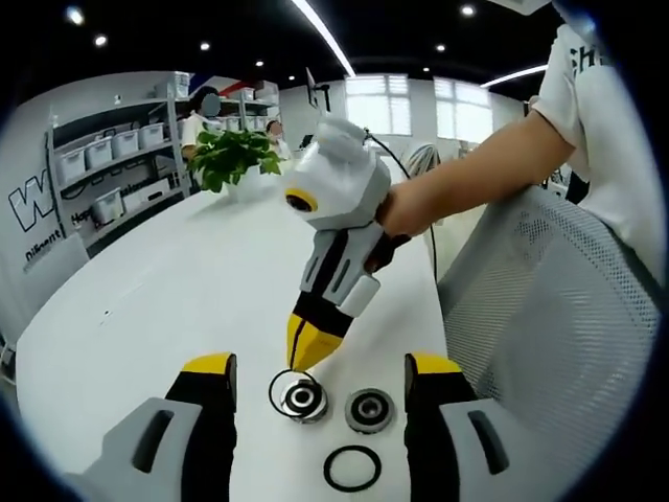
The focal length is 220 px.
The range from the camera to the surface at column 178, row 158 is 1826 millimeters.
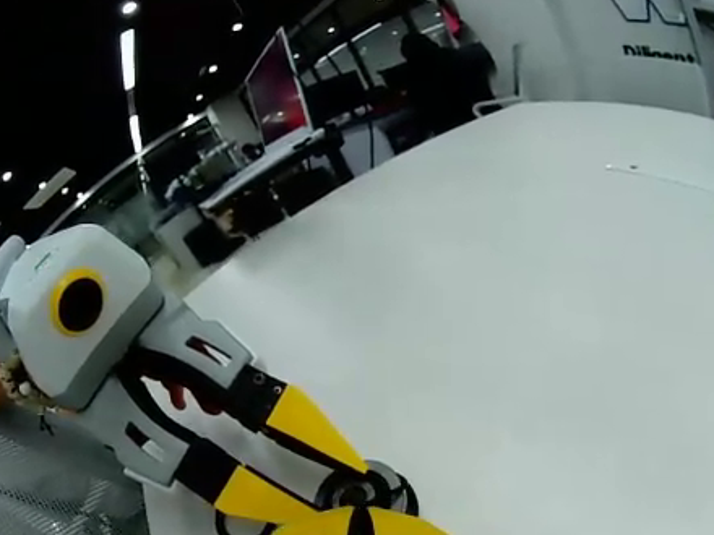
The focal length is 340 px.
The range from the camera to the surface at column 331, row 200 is 607 millimeters.
